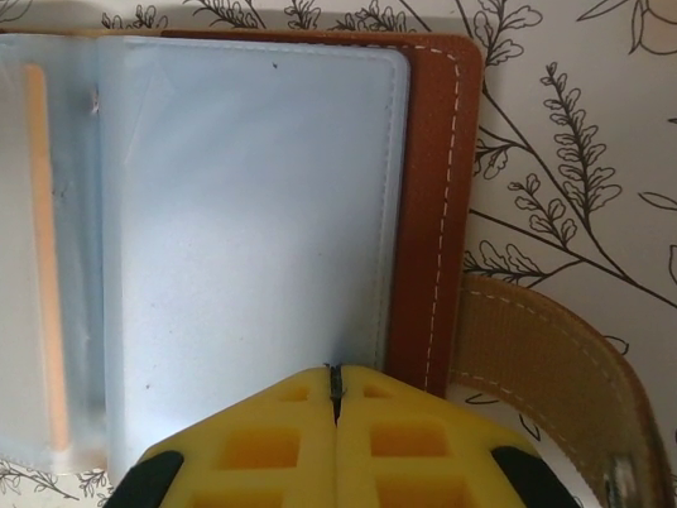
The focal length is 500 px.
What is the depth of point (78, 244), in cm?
10.2
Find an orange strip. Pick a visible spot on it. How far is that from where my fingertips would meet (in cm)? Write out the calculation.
Where the fingertips would meet: at (335, 392), depth ~ 9.3 cm
Orange strip: at (35, 77), depth ~ 9.8 cm
Forward = object depth - fingertip depth = 9.8 - 9.3 = 0.5 cm
Right of the fingertips ~ -6.0 cm
Down from the fingertips ~ -6.1 cm
Distance = sqrt(forward**2 + right**2 + down**2) = sqrt(0.5**2 + (-6.0)**2 + (-6.1)**2) = 8.6 cm
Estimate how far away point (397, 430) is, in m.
0.07
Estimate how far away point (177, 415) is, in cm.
10.2
